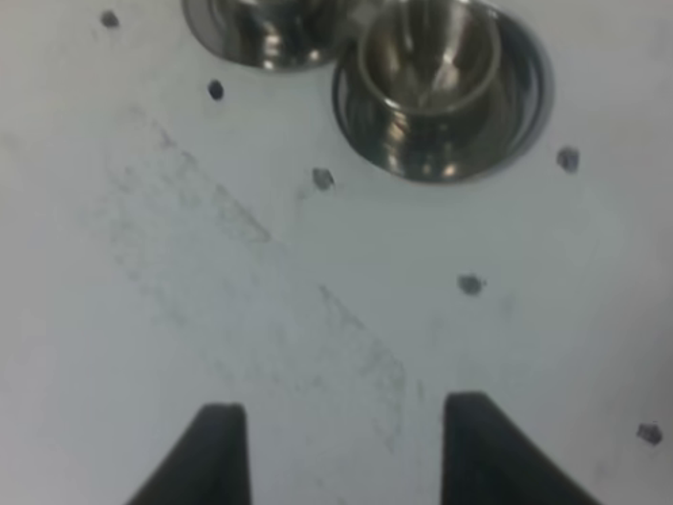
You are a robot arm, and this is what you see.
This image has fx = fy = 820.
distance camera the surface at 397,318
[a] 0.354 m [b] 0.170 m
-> [a] 0.354 m
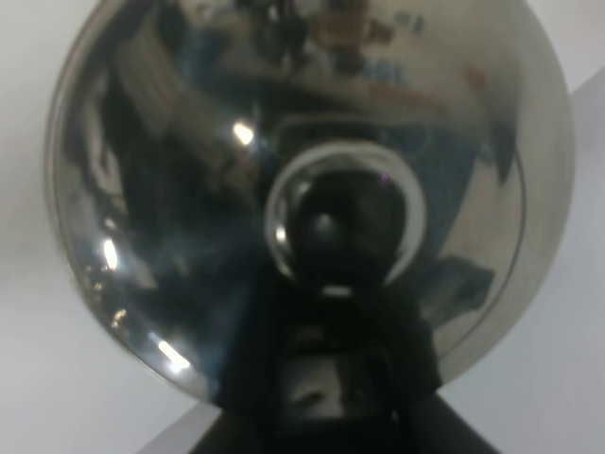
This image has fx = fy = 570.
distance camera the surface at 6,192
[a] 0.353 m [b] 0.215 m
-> [b] 0.215 m
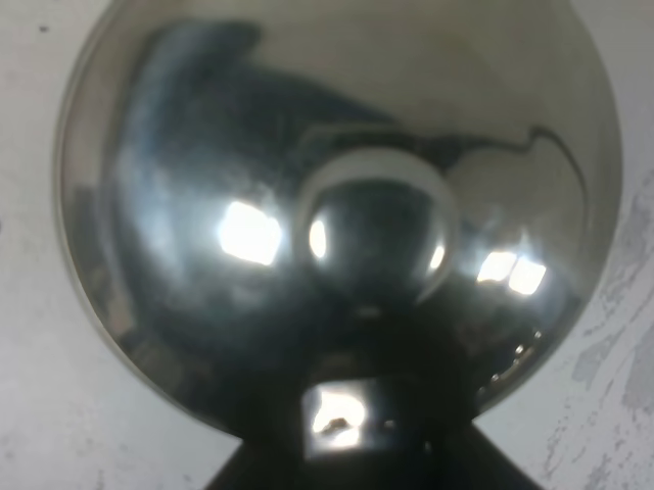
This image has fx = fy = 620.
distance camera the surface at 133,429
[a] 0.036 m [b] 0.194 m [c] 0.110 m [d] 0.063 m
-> [b] 0.194 m
